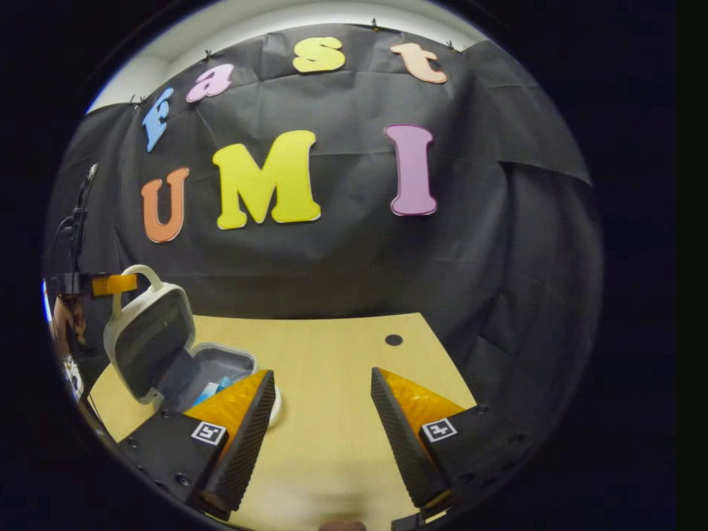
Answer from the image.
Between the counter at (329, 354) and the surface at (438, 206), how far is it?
Just about 61.0 cm.
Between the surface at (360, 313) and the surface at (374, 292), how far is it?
Just about 10.4 cm.
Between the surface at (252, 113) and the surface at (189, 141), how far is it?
Just about 31.0 cm.
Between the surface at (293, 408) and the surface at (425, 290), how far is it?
Just about 59.9 cm.
